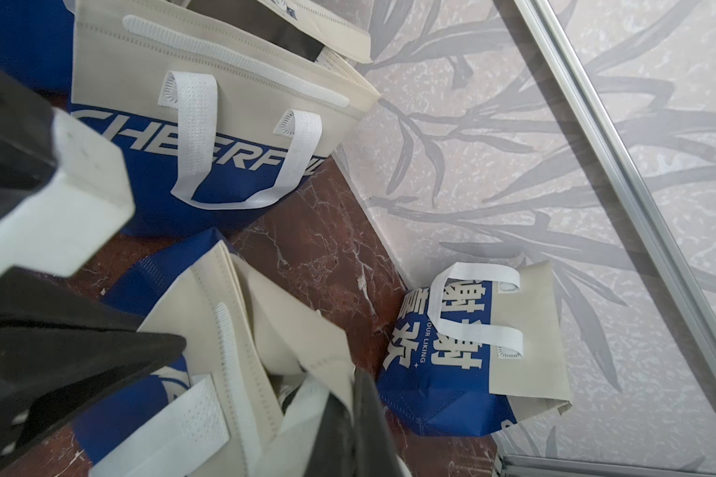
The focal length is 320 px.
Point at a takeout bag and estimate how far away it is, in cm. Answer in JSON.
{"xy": [457, 385], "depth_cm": 39.6}
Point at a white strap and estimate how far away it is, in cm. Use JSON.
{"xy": [488, 334], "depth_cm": 40.2}
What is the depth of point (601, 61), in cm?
40.8
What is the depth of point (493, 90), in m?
0.485
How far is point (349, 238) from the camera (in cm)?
58.2
